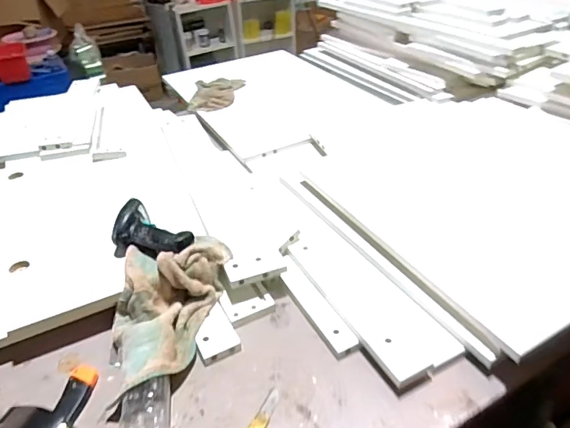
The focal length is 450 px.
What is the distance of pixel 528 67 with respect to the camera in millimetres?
1224

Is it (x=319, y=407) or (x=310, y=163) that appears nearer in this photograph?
(x=319, y=407)

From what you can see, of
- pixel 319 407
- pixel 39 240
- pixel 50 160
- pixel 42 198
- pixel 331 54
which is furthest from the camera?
pixel 331 54

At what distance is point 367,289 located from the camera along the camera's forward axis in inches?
29.78

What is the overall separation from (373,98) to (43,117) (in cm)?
94.5

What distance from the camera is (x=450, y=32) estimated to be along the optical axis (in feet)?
4.233

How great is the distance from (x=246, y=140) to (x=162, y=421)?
76.9 centimetres

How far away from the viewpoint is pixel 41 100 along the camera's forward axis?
133.3 cm

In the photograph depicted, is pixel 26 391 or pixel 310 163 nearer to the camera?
pixel 26 391

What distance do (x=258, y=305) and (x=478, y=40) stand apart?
3.170ft

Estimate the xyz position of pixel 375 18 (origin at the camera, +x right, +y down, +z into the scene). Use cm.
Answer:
(30.3, -65.7, 151.2)

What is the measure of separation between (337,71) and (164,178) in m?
0.825

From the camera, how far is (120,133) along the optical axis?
3.807 feet

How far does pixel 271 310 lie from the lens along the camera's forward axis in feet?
2.497

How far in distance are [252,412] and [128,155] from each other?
70.8 cm

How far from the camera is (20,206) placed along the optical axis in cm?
95.7

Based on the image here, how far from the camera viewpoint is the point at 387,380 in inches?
25.10

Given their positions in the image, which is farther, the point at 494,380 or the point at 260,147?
the point at 260,147

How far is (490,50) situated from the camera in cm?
118.2

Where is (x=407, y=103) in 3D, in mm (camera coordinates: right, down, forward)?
(358, -323, 1322)

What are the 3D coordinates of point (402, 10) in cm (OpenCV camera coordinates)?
(37.7, -65.4, 144.8)

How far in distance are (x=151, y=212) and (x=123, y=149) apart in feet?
0.901

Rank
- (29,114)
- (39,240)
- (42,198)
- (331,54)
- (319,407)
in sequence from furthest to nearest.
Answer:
1. (331,54)
2. (29,114)
3. (42,198)
4. (39,240)
5. (319,407)
